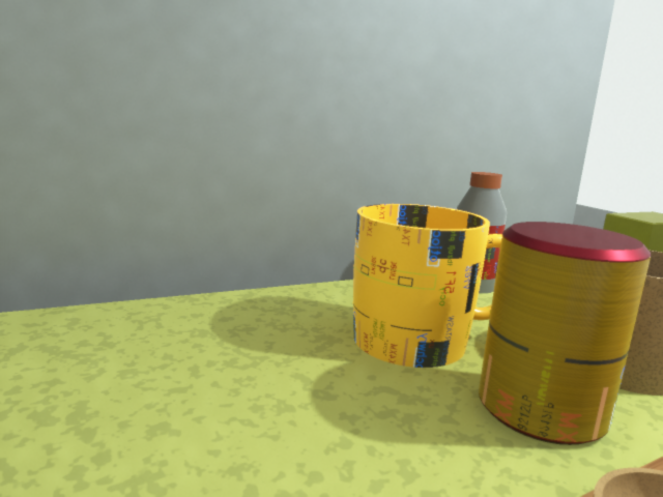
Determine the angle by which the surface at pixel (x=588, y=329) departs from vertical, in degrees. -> 0
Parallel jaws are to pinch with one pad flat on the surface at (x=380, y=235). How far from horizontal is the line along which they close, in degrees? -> 0
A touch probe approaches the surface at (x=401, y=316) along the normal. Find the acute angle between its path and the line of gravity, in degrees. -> 87
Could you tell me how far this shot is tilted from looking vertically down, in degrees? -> 75
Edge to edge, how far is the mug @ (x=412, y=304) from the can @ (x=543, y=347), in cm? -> 3
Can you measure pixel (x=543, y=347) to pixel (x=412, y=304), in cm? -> 9
